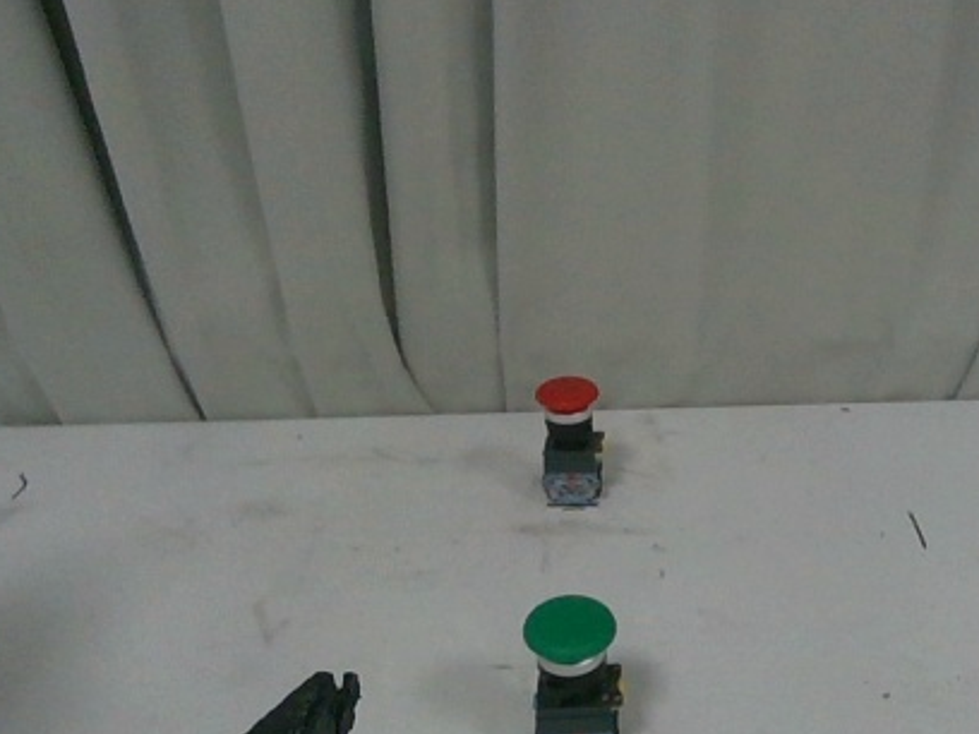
Would it be incorrect to say the red button at x=569, y=392 sits farther from the lens than the green button at x=569, y=629? Answer in JSON.
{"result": "no"}

To bring the camera into contact with one of the red button at x=569, y=392 or the green button at x=569, y=629, which needs more travel? Answer in JSON.
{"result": "the red button"}

